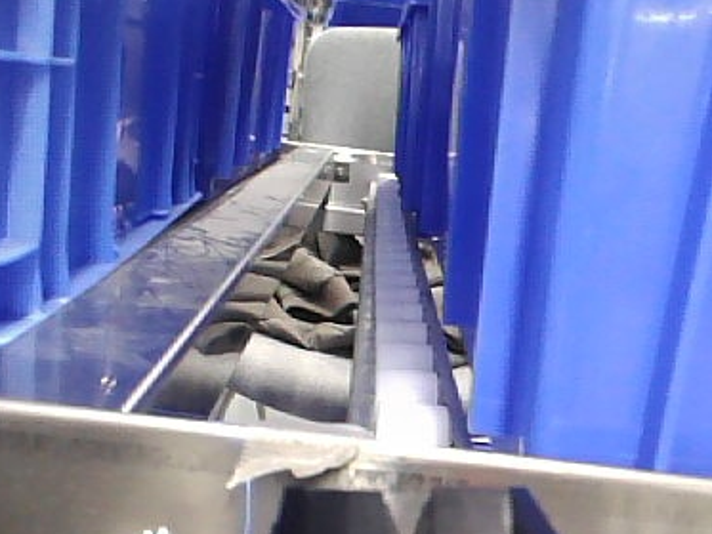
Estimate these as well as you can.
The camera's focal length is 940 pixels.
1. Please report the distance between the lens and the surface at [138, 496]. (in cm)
20.6 cm
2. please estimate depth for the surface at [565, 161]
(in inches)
8.3 in
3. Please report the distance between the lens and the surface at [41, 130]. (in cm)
29.5 cm
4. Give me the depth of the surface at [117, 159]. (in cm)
42.9 cm
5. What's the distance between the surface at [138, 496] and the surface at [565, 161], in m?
0.120 m
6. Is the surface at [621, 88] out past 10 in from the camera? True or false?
False
